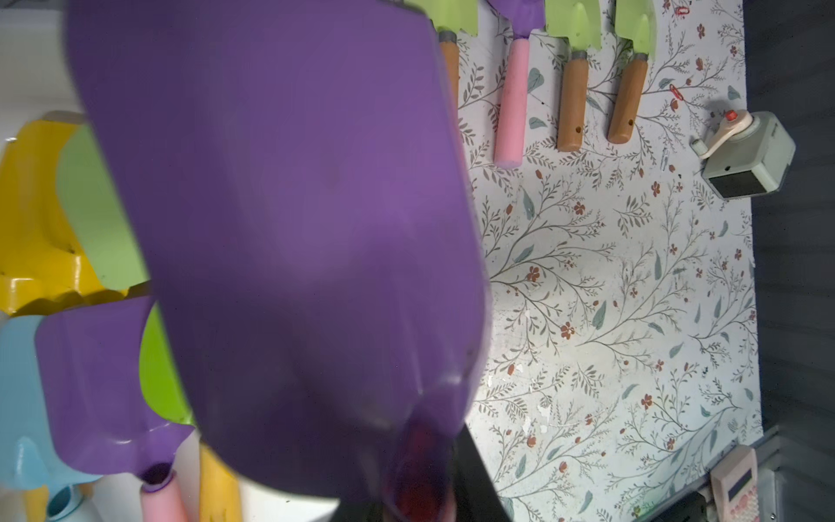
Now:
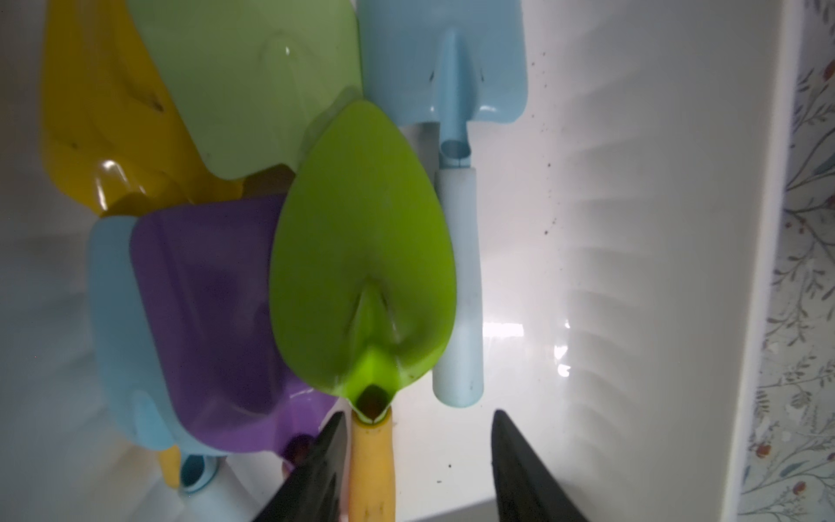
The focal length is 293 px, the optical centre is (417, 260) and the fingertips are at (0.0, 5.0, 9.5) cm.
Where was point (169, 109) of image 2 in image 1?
[79, 252]
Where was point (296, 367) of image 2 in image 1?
[156, 408]
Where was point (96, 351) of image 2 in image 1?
out of view
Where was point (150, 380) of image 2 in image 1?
[35, 428]
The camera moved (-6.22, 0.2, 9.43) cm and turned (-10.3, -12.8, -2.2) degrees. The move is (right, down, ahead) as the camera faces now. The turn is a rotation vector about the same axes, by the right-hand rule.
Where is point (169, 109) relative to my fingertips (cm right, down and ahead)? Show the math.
Same point in image 1: (79, 252)
Lens distortion: small, but non-square pixels can throw off triangulation
Depth: about 8.7 cm
Right of the camera: about -7.4 cm
Down from the camera: about -4.2 cm
From the fingertips = (right, down, depth) - fingertips = (-7.4, -4.2, 8.7) - (0.0, 5.0, 9.5) = (-7.4, -9.2, -0.8) cm
Between the fingers? no
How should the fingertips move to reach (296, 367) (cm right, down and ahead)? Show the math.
Same point in image 1: (156, 408)
Lens distortion: small, but non-square pixels can throw off triangulation
Depth: about 10.3 cm
Right of the camera: about -4.2 cm
Down from the camera: about 3.5 cm
From the fingertips = (right, down, depth) - fingertips = (-4.2, 3.5, 10.3) - (0.0, 5.0, 9.5) = (-4.2, -1.5, 0.8) cm
Between the fingers? maybe
